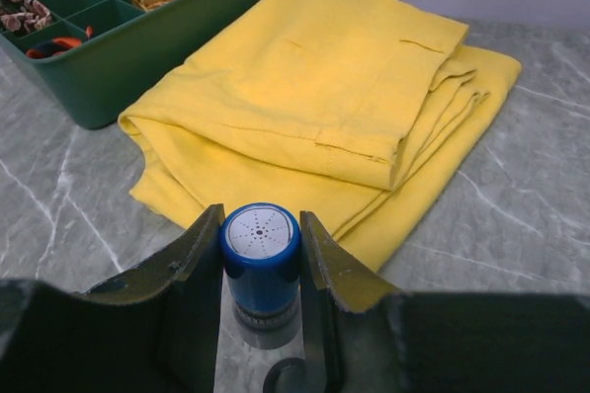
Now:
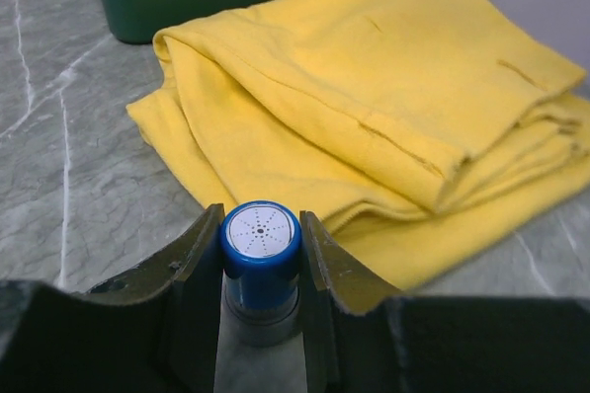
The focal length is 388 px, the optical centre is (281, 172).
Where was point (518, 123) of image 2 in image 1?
[430, 90]
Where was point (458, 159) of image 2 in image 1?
[395, 144]
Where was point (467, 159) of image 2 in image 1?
[401, 139]
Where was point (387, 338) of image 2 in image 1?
on the gripper
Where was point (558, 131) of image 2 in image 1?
[461, 84]
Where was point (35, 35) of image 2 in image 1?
[12, 152]
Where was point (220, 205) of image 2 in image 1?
on the gripper
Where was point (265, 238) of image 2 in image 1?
moved
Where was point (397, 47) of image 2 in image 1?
[321, 57]
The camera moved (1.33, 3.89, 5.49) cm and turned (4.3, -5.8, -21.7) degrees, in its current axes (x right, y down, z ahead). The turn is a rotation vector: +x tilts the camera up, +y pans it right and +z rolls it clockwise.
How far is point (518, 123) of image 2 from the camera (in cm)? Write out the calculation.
Match in image 1: (430, 90)
Lens distortion: small
Corrected for the turn = (430, 90) rotated by (-4.3, 5.8, 21.7) degrees = (490, 187)
Disparity in y = 187 − 123 = 64 px
Pixels from centre = 187 − 172 = 15 px
Depth = (focal length × move down − pixels from centre × move ahead) ÷ disparity = (388 × 3.89 − 15 × 5.49) ÷ 64 = (1509.32 − 82.35) ÷ 64 = 1426.97 ÷ 64 = 22.3 cm
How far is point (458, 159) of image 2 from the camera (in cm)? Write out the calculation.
Match in image 1: (395, 144)
Lens distortion: small
Corrected for the turn = (395, 144) rotated by (-4.3, 5.8, 21.7) degrees = (435, 225)
Disparity in y = 225 − 159 = 66 px
Pixels from centre = 225 − 172 = 53 px
Depth = (focal length × move down − pixels from centre × move ahead) ÷ disparity = (388 × 3.89 − 53 × 5.49) ÷ 66 = (1509.32 − 290.97) ÷ 66 = 1218.35 ÷ 66 = 18.5 cm
